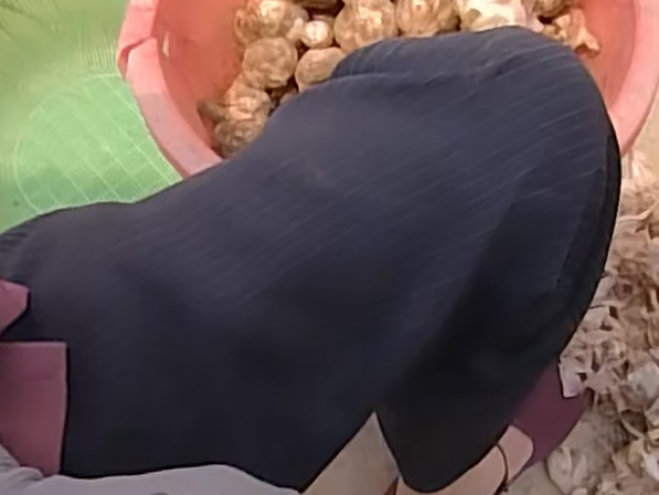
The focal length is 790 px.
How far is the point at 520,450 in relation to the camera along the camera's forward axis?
0.661 meters

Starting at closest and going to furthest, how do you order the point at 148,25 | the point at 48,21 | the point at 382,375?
1. the point at 382,375
2. the point at 148,25
3. the point at 48,21

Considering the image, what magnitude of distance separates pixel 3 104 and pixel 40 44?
0.078 metres

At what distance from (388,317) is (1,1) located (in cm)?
75.1

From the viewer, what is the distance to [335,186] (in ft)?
1.004

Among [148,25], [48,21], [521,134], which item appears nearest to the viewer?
[521,134]

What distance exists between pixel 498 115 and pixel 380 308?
0.290 ft

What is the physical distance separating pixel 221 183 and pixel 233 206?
0.015m

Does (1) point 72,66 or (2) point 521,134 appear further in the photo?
(1) point 72,66

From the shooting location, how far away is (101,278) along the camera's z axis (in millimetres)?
325

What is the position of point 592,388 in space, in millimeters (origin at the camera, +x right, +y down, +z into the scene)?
(241, 129, 697)

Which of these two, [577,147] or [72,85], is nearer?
[577,147]

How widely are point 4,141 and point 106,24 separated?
17.1cm

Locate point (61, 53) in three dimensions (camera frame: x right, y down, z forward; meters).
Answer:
(-0.297, -0.217, 0.924)

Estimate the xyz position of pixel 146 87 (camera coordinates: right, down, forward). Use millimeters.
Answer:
(-120, -106, 540)

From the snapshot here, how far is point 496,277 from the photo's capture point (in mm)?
309

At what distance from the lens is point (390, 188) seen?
0.303m

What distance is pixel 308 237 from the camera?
308 millimetres

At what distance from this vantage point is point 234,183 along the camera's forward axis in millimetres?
323

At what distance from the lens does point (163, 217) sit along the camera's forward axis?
32.8cm

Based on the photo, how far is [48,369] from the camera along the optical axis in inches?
12.67

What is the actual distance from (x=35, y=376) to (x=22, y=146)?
2.145 feet

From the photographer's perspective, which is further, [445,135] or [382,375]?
[382,375]
